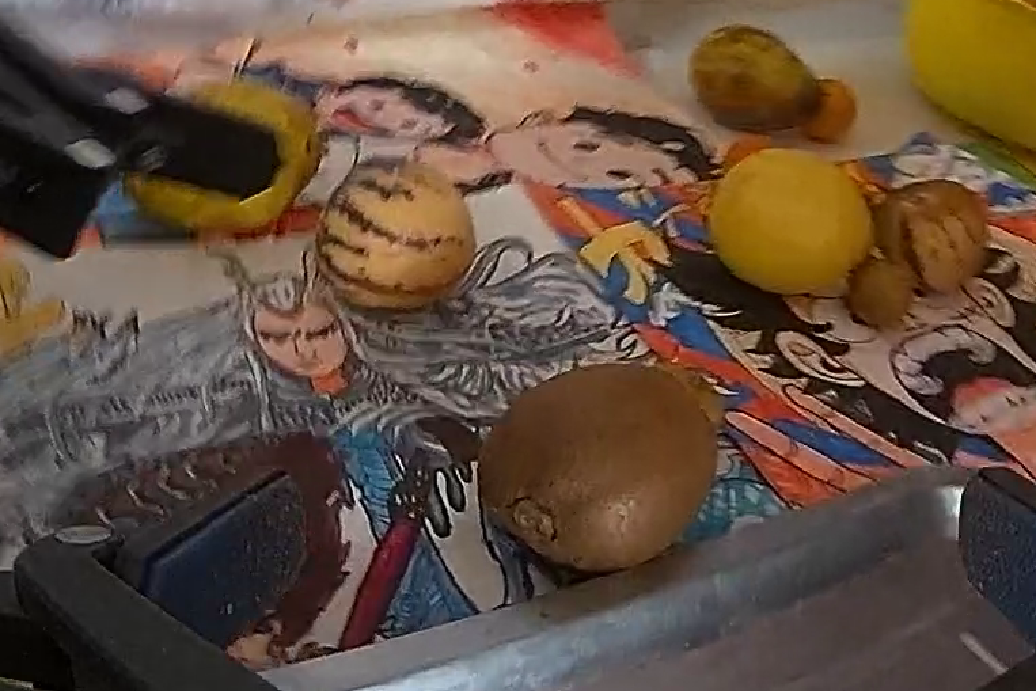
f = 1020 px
### Looking at the kiwi seen at x=600, y=471, how wide is it?
6.0 cm

### Camera-to-metal tray seen at x=689, y=655 range?
24.1 cm

### Tell me which of the kiwi seen at x=600, y=471 and the lemon seen at x=790, y=220 sits nearer to the lens.
the kiwi

### Based on this photo, what's the distance between the lemon seen at x=790, y=220 and the kiwi seen at x=600, y=471?
15.9 cm

